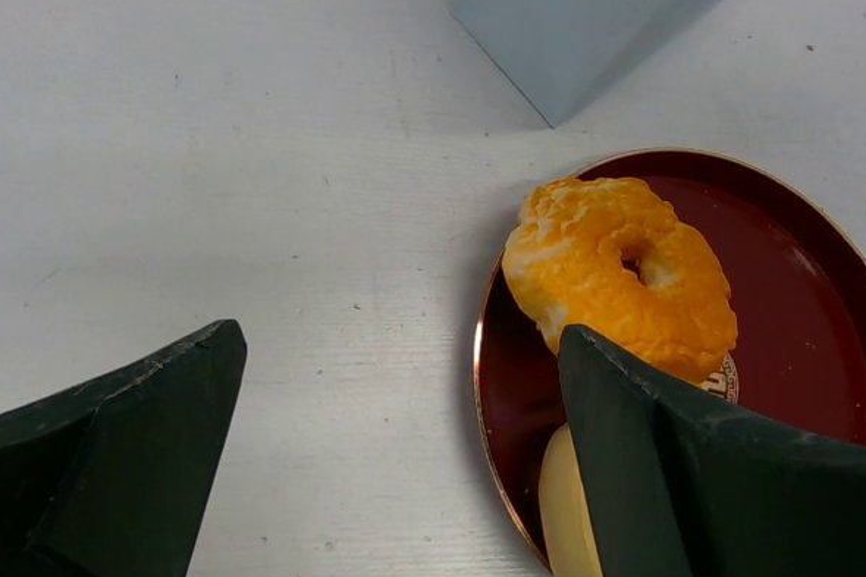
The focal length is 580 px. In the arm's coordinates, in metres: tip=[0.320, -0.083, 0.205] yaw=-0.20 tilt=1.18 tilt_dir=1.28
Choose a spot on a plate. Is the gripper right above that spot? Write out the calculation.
Plate: at (809, 364)
Where the gripper would land: (340, 392)
Error right in the picture ≈ 0.315 m
Error up in the picture ≈ 0.022 m
Picture right, in the arm's axes = (cos(yaw), sin(yaw)) = (cos(-0.20), sin(-0.20)) = (0.980, -0.199)
Picture up, in the arm's axes = (-sin(yaw), cos(yaw)) = (0.199, 0.980)
Move = error right × picture right + error up × picture up = 0.315 × (0.980, -0.199) + 0.022 × (0.199, 0.980) = (0.313, -0.041) m
New position = tip + move = (0.320, -0.083) + (0.313, -0.041) = (0.633, -0.124) m
Length of the move = √(0.313² + (-0.041)²) = 0.316 m
Lined up (within 0.02 m)? 0.316 ≥ 0.02, so no
